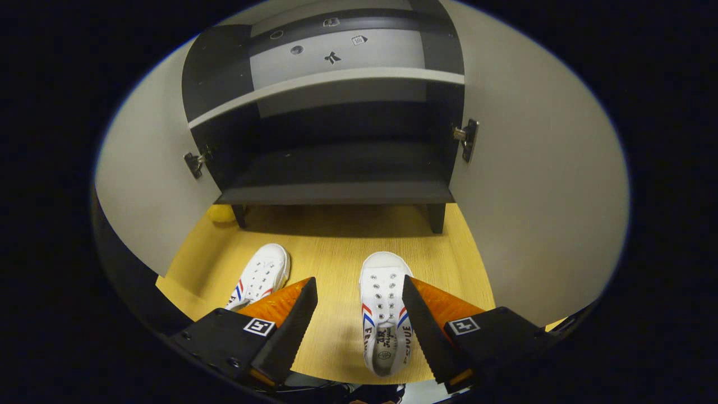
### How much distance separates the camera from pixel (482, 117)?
It's about 13.3 cm away.

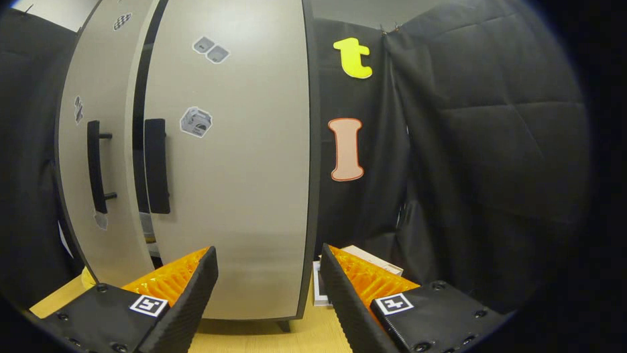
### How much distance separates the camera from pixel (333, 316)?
It's about 49.7 cm away.

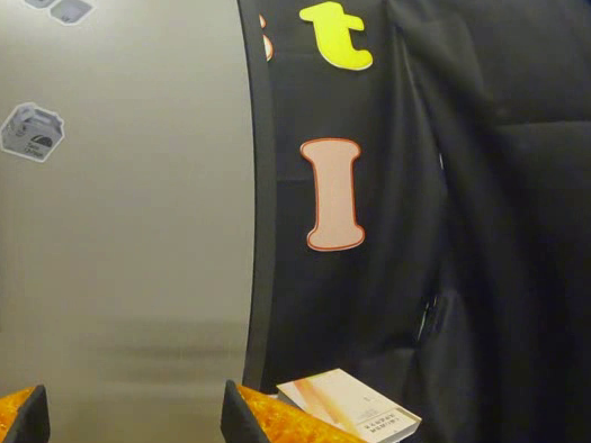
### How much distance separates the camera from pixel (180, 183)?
It's about 24.1 cm away.

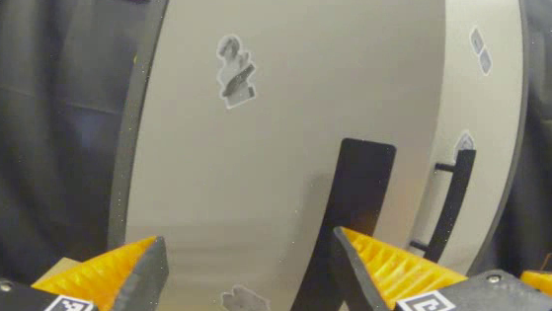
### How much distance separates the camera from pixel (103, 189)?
It's about 81.2 cm away.

